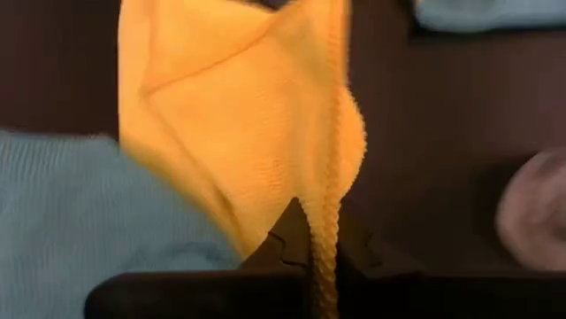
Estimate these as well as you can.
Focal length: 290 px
(1) camera to the point at (469, 118) longer than camera to the point at (13, 143)?
Solution: Yes.
(2) So how far is the point at (22, 268) from the yellow towel at (248, 124) (centimetres)? A rough figure will do. Digits only.
Solution: 13
(3) What distance is the yellow towel at (248, 124) from the camera at (centimetres)? A rough figure will do. Digits only.
Solution: 14
(4) Determine the distance from the point at (424, 204) to the teal towel at (80, 221). Use centimetres. A rough figure will do. Digits only.
Solution: 20
(5) Roughly how far is the point at (469, 118) from the point at (473, 230) in the actual scene (centimetres)? A rough figure will do. Digits only.
Solution: 8
